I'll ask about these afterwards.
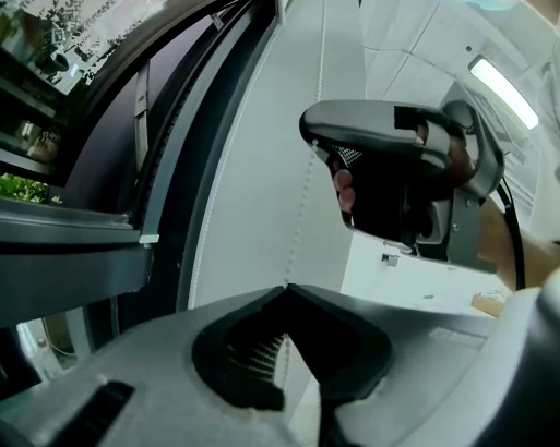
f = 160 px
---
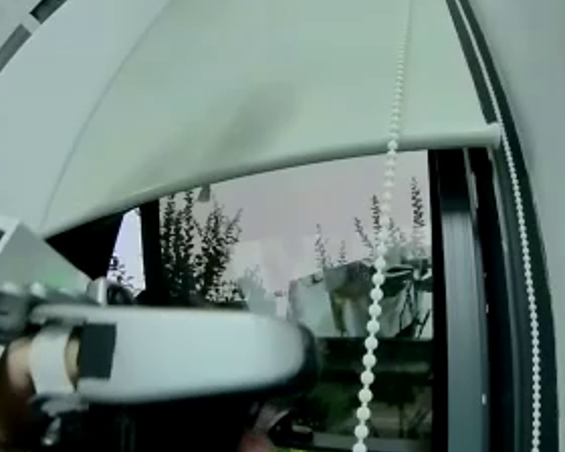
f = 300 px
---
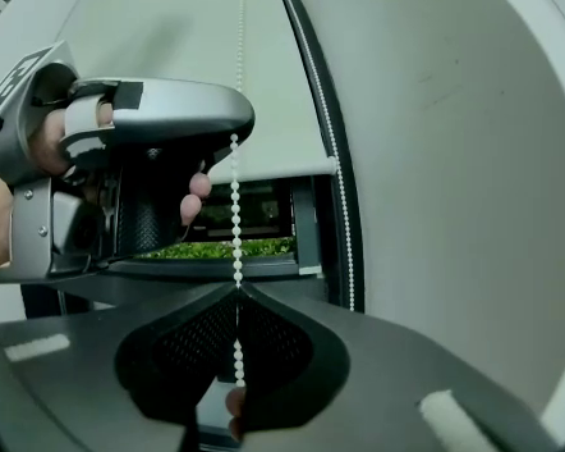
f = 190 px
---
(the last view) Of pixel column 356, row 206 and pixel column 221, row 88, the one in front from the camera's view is pixel column 221, row 88.
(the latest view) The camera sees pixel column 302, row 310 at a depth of 0.08 m.
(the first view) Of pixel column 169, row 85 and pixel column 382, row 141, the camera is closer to pixel column 382, row 141.
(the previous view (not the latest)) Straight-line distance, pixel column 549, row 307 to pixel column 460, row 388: 0.10 m.
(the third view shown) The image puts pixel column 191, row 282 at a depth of 0.28 m.
